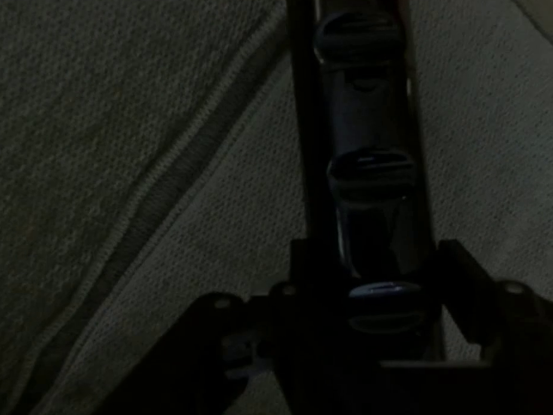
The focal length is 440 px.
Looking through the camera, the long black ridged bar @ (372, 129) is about 144 mm away.
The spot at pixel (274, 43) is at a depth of 226 mm.
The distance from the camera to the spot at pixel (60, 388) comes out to 242 mm.
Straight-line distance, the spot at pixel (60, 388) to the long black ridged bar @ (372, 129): 216 mm.
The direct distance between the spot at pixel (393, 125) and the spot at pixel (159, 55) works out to 127 mm.
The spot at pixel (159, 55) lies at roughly 215 mm from the camera.
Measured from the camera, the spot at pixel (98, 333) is 237 mm away.
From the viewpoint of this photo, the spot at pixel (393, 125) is 144 mm away.
